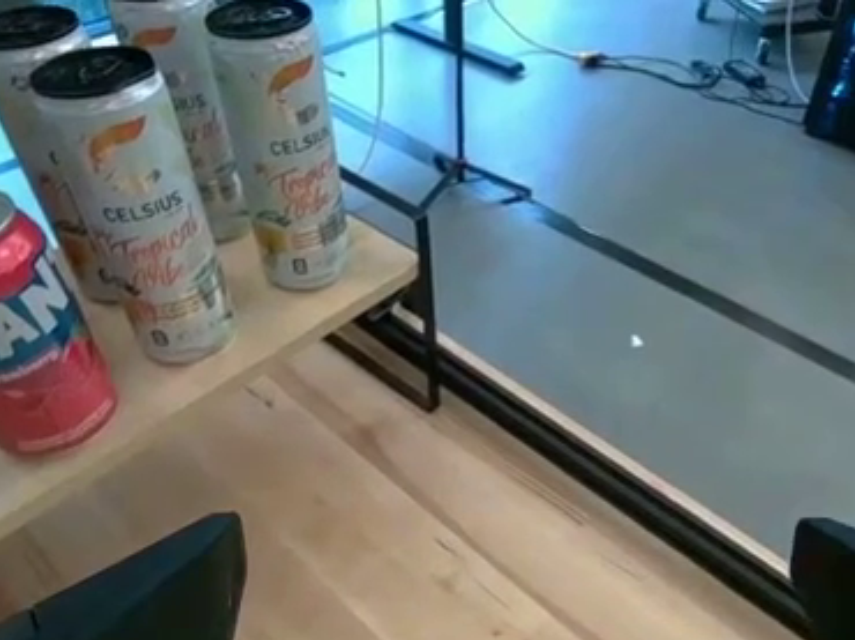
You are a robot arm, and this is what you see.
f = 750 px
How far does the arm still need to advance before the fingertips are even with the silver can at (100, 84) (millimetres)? 256 millimeters ahead.
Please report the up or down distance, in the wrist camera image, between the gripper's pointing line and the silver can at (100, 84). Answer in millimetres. Around 77 millimeters up, I think.
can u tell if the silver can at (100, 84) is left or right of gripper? The answer is left.
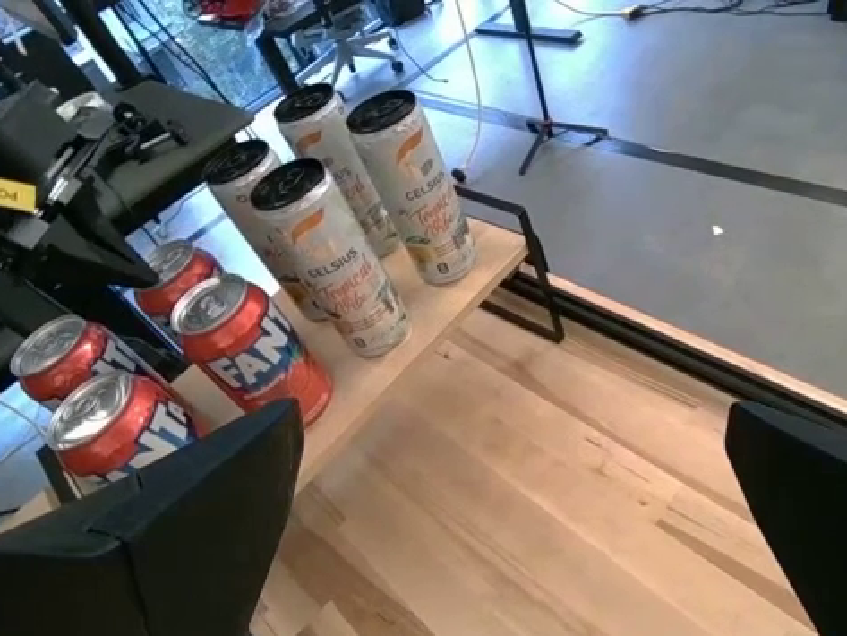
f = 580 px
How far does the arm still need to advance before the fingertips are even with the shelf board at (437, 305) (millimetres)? 373 millimeters ahead.
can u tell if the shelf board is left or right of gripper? The answer is left.
